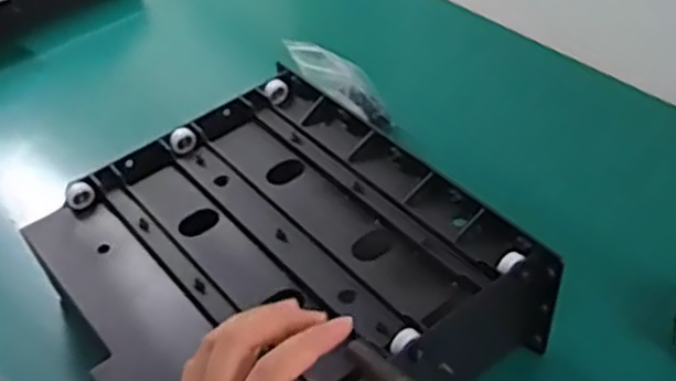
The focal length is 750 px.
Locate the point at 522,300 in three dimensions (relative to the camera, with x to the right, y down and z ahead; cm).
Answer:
(13.7, 8.3, 54.9)

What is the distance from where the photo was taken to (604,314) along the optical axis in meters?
0.756

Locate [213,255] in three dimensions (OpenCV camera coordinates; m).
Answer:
(-0.096, 0.052, 0.577)

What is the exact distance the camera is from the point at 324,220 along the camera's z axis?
596mm

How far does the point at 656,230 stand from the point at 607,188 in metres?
0.082

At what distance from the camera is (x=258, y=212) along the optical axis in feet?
1.987

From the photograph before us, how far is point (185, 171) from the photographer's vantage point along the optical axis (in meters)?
0.647

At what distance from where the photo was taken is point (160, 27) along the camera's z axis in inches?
55.43

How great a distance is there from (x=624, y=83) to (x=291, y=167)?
0.425 m

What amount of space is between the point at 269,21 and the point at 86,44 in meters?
0.348

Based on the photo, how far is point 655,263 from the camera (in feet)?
2.423

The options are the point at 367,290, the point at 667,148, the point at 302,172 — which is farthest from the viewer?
the point at 667,148

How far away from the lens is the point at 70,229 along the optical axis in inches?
23.96

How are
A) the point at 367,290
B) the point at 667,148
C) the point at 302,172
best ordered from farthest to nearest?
the point at 667,148
the point at 302,172
the point at 367,290

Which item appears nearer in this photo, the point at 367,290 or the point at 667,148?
the point at 367,290

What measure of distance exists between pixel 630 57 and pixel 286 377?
661 mm

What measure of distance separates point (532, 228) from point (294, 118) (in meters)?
0.333

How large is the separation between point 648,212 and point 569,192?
0.101 metres

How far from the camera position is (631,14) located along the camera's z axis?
85.0cm

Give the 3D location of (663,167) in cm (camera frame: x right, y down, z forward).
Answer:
(33.8, -2.2, 78.3)

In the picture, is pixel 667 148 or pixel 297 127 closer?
pixel 297 127

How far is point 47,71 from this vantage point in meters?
1.001
